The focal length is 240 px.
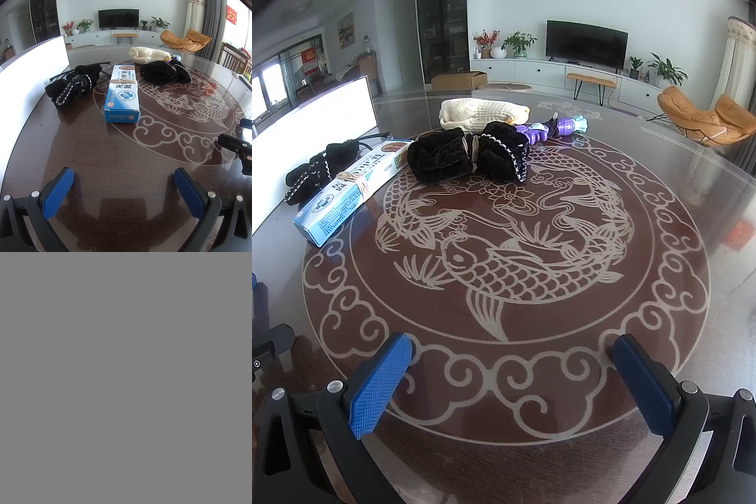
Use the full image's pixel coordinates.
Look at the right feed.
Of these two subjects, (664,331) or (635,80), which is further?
(635,80)

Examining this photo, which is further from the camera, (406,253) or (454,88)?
(454,88)

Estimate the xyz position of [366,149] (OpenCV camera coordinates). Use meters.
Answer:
(-0.186, -0.141, 0.265)

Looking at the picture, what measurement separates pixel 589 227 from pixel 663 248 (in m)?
0.060

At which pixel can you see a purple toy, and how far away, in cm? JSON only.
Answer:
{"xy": [549, 130], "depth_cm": 24.1}

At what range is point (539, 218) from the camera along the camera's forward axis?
0.168 metres

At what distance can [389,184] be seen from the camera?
0.205m

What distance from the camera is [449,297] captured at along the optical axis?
12.9 cm

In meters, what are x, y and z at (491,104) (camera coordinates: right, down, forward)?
(-0.014, -0.161, 0.225)

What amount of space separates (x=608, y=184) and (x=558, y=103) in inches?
10.61

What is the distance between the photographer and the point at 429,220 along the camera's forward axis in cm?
16.9

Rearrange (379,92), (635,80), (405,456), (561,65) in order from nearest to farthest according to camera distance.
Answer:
1. (405,456)
2. (635,80)
3. (561,65)
4. (379,92)

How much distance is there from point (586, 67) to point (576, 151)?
8.395 feet

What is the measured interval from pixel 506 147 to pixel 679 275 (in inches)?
6.36

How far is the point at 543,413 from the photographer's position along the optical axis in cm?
8.9

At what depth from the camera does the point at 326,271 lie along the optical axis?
143 mm

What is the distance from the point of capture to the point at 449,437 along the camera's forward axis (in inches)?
3.22

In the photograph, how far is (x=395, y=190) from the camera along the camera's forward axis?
198mm
